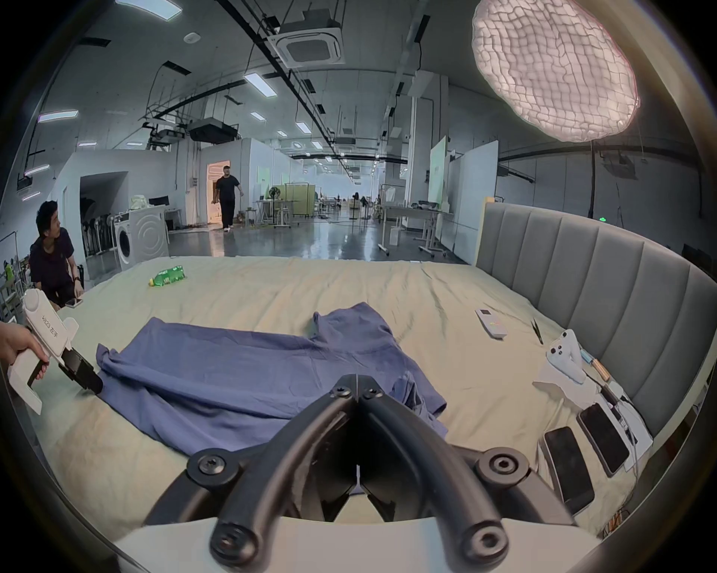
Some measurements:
Depth ordering question: the point at column 204, row 177 in front of the point at column 476, row 321 relative to the camera? no
is the point at column 180, row 285 nearer to camera compared to the point at column 474, row 152 yes
What's the spatial distance between the point at column 474, row 152 and the point at column 476, row 321? Use a full sentence. The real-world distance between the point at column 474, row 152 and the point at column 476, row 321 is approximately 3152 millimeters.
State how much farther from the camera the point at column 255, row 429 is than the point at column 403, row 426. Use a full sentence. Taking the point at column 403, row 426 as the reference, the point at column 255, row 429 is farther away by 157 millimeters.
How far away from the viewer does the point at column 199, row 355 sit? Use a full sentence. The z-distance from the camera to the point at column 199, row 355 is 324 millimeters.
